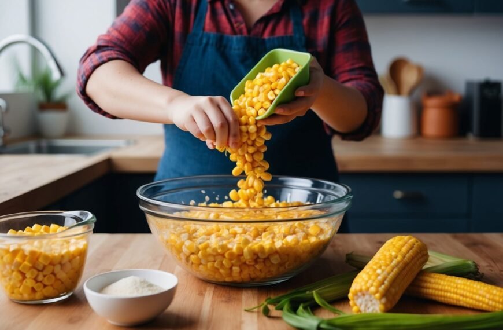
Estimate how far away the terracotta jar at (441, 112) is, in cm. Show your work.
Opposite edges: (447, 91), (447, 138)
Physical size across the line of sight ≈ 23.0 cm
Size in pixels = 138 − 91 = 47 px
Focal length ≈ 610 px
Depth = focal length × physical size / size in pixels = 610 × 23.0 / 47 = 298.5 cm
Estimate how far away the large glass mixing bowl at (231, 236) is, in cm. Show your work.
Opposite edges: (136, 194), (352, 194)
Physical size across the line of sight ≈ 36.3 cm
Size in pixels = 352 − 136 = 216 px
Depth = focal length × physical size / size in pixels = 610 × 36.3 / 216 = 102.5 cm
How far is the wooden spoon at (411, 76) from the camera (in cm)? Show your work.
Opposite edges: (415, 63), (403, 95)
Physical size across the line of sight ≈ 16.9 cm
Size in pixels = √((415 − 403)² + (95 − 63)²) = 34 px
Depth = focal length × physical size / size in pixels = 610 × 16.9 / 34 = 303.2 cm
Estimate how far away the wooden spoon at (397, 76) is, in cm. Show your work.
Opposite edges: (405, 57), (397, 93)
Physical size across the line of sight ≈ 18.5 cm
Size in pixels = √((405 − 397)² + (93 − 57)²) = 37 px
Depth = focal length × physical size / size in pixels = 610 × 18.5 / 37 = 305.0 cm
